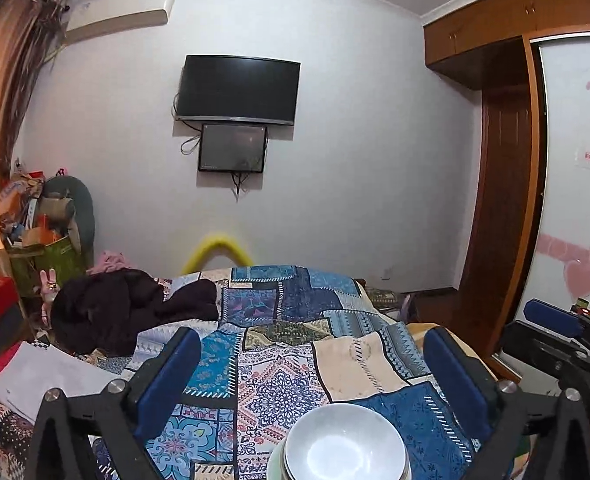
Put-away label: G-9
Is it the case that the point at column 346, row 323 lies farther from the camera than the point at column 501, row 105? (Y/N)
N

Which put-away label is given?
The put-away label given is G-9.

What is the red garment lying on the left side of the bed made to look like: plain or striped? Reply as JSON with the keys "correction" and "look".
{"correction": "the garment is dark, nearly black, not red", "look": "plain"}

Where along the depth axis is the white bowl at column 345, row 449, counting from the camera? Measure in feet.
roughly 0.8 ft

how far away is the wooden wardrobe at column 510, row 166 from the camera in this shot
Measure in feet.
roughly 5.0 ft

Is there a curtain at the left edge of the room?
Yes, a brown curtain hangs at the upper left.

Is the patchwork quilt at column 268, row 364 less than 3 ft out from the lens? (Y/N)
Y

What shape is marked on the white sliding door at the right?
It has a pink heart on it.

